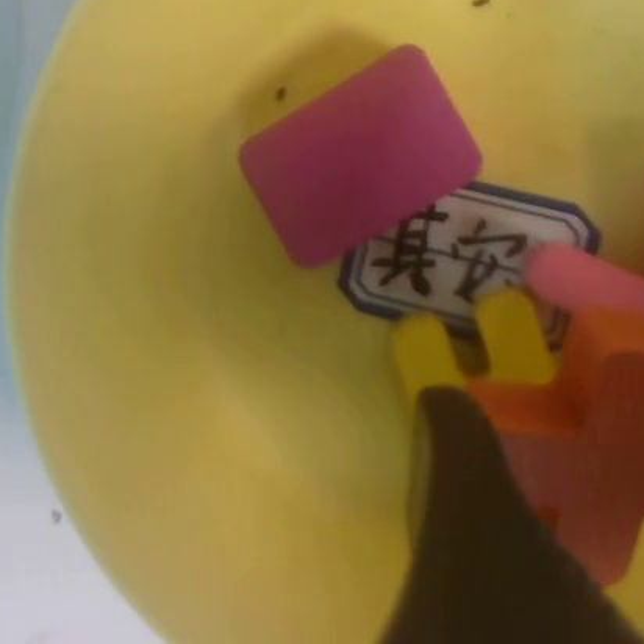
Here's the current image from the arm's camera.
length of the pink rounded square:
33 mm
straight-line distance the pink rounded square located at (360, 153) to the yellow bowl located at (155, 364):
46 mm
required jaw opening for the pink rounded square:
23 mm
